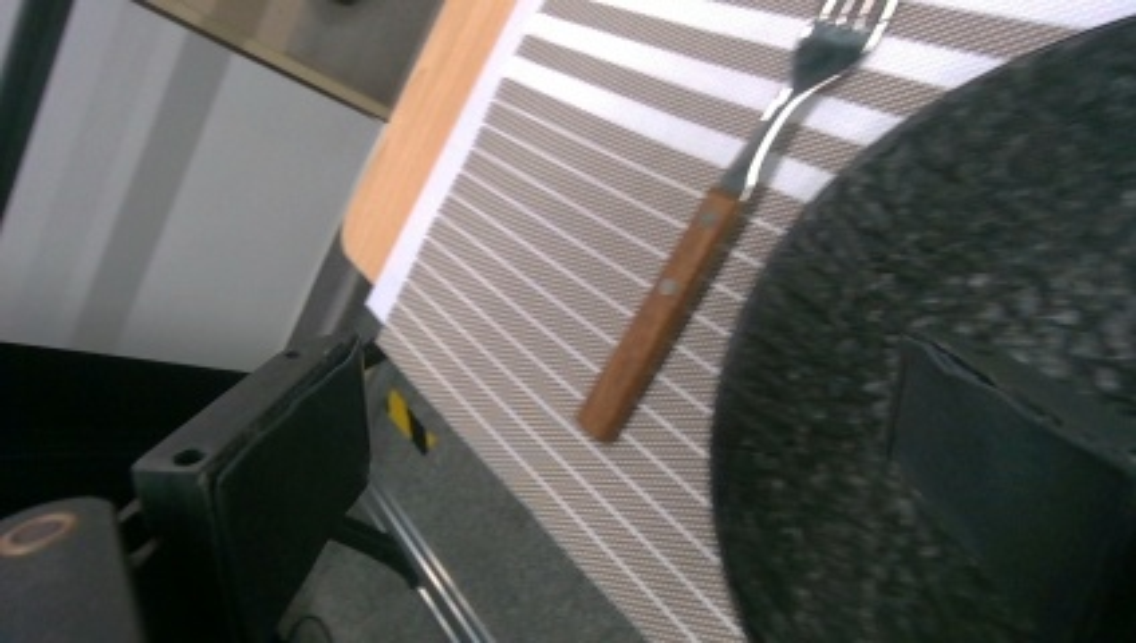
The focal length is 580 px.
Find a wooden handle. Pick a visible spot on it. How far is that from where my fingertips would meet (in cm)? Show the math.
Where the fingertips would meet: at (618, 360), depth: about 11.4 cm
Wooden handle: at (652, 330), depth: about 20.5 cm
Ahead = object depth - fingertip depth = 20.5 - 11.4 = 9.1 cm
Right of the fingertips: about 2.0 cm
Down from the fingertips: about -0.4 cm
Total distance = sqrt(ahead^2 + right^2 + down^2) = sqrt(9.1^2 + 2.0^2 + (-0.4)^2) = 9.3 cm
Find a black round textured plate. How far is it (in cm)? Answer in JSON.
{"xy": [963, 237], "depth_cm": 14.8}
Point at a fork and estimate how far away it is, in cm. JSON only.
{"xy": [842, 33], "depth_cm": 19.0}
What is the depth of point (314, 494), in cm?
7.9
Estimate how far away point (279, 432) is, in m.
0.071
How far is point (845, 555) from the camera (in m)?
0.150
